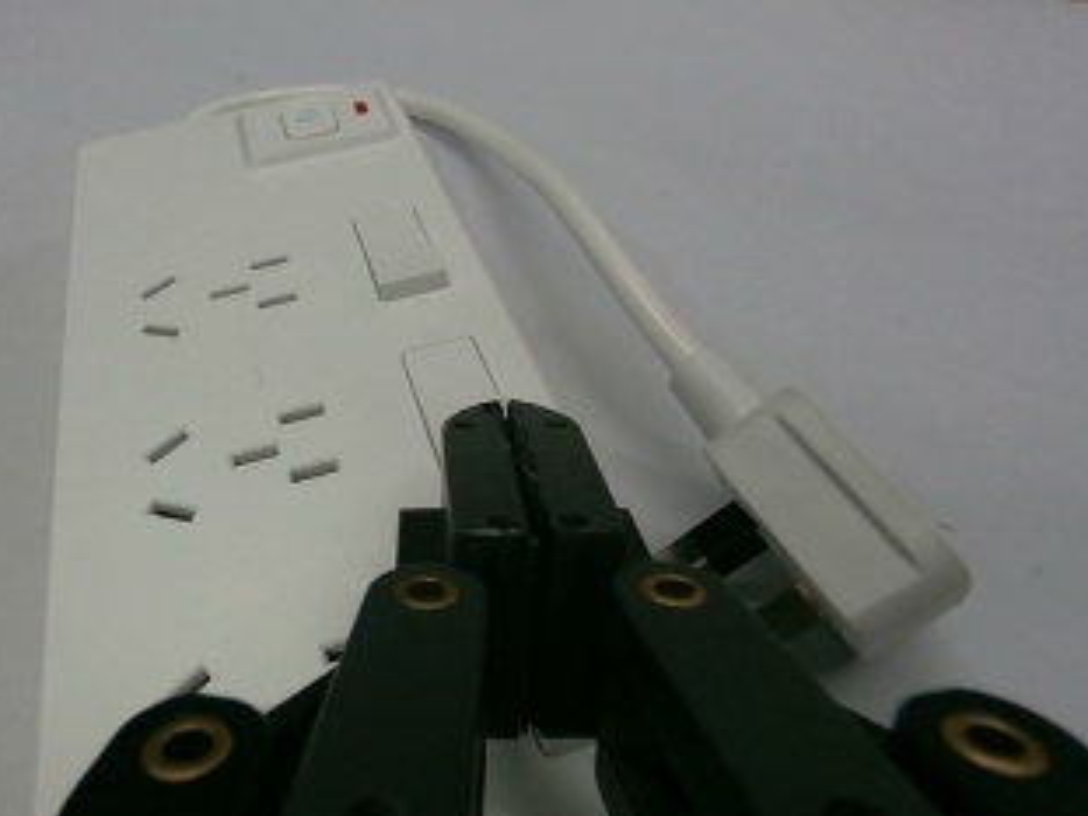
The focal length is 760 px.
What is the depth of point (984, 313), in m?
0.168
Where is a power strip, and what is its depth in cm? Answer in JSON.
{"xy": [288, 327], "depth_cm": 14.5}
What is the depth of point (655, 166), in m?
0.214
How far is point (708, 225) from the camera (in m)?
0.194
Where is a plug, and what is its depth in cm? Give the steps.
Location: (876, 569)
Endpoints: (756, 407), (919, 625)
Apparent span = √((919 - 756)² + (625 - 407)²) = 272 px
True span ≈ 3.5 cm
Distance = focal length × true span / apparent span = 760 × 3.5 / 272 = 9.8 cm
